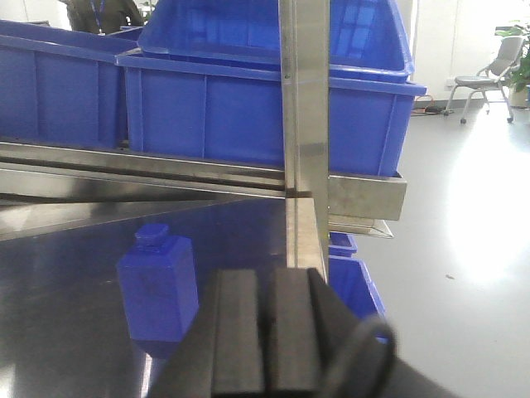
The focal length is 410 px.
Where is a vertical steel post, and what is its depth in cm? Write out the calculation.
Pixel: (301, 125)
Endpoints: (284, 139), (328, 139)
Span in the image = 328 − 284 = 44 px
Actual span ≈ 6.1 cm
Depth = focal length × actual span ÷ span in the image = 410 × 6.1 ÷ 44 = 56.8 cm
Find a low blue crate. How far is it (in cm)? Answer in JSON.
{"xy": [352, 281], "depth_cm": 115.3}
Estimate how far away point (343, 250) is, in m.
1.212
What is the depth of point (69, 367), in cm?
29.9
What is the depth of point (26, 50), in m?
0.659
